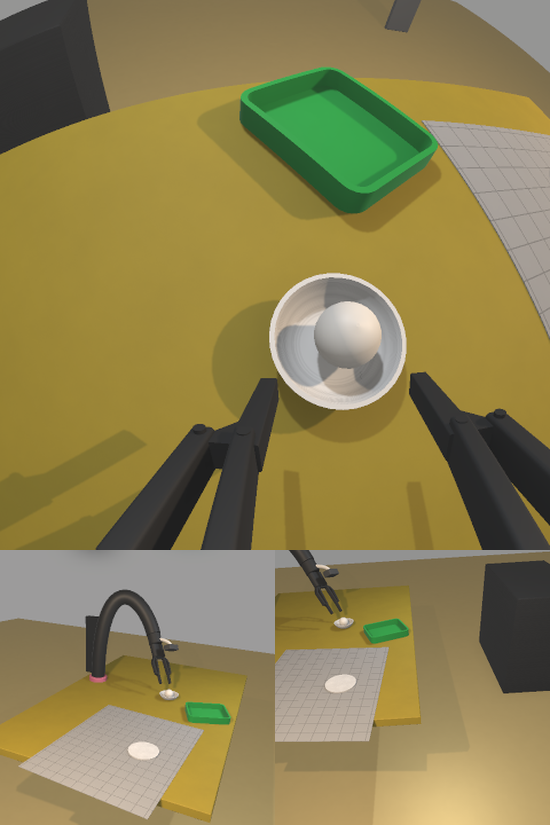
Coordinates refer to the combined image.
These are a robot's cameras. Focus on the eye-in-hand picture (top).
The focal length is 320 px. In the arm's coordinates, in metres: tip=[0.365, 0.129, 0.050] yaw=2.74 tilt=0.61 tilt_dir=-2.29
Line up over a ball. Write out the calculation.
Ball: pixel (347, 335)
Where the gripper would land, going straight down: (323, 396)
Offset right in the image ≈ 0.008 m
Offset up in the image ≈ 0.030 m
Image right, in the arm's axes = (cos(yaw), sin(yaw)) = (cos(2.74), sin(2.74)) = (-0.920, 0.391)
Image up, in the arm's axes = (-sin(yaw), cos(yaw)) = (-0.391, -0.920)
Move = offset right · image right + offset up · image up = 0.008 · (-0.920, 0.391) + 0.030 · (-0.391, -0.920) = (-0.019, -0.024) m
Target = tip + move = (0.365, 0.129) + (-0.019, -0.024) = (0.346, 0.105) m
Distance to move = √((-0.019)² + (-0.024)²) = 0.031 m
Lined up to begin with (within 0.02 m)? 0.031 ≥ 0.02, so no
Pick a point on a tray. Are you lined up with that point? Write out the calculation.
Tray: pixel (337, 135)
Where the gripper would land, going straight down: (323, 396)
Offset right in the image ≈ 0.024 m
Offset up in the image ≈ 0.238 m
Image right, in the arm's axes = (cos(yaw), sin(yaw)) = (cos(2.74), sin(2.74)) = (-0.920, 0.391)
Image up, in the arm's axes = (-sin(yaw), cos(yaw)) = (-0.391, -0.920)
Move = offset right · image right + offset up · image up = 0.024 · (-0.920, 0.391) + 0.238 · (-0.391, -0.920) = (-0.115, -0.210) m
Target = tip + move = (0.365, 0.129) + (-0.115, -0.210) = (0.250, -0.081) m
Distance to move = √((-0.115)² + (-0.210)²) = 0.239 m
Lined up (within 0.02 m)? 0.239 ≥ 0.02, so no
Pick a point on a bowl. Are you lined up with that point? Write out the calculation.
Bowl: pixel (305, 356)
Where the gripper would land, going straight down: (323, 396)
Offset right in the image ≈ -0.009 m
Offset up in the image ≈ 0.026 m
Image right, in the arm's axes = (cos(yaw), sin(yaw)) = (cos(2.74), sin(2.74)) = (-0.920, 0.391)
Image up, in the arm's axes = (-sin(yaw), cos(yaw)) = (-0.391, -0.920)
Move = offset right · image right + offset up · image up = -0.009 · (-0.920, 0.391) + 0.026 · (-0.391, -0.920) = (-0.002, -0.027) m
Target = tip + move = (0.365, 0.129) + (-0.002, -0.027) = (0.363, 0.102) m
Distance to move = √((-0.002)² + (-0.027)²) = 0.027 m
Lined up (within 0.02 m)? 0.027 ≥ 0.02, so no
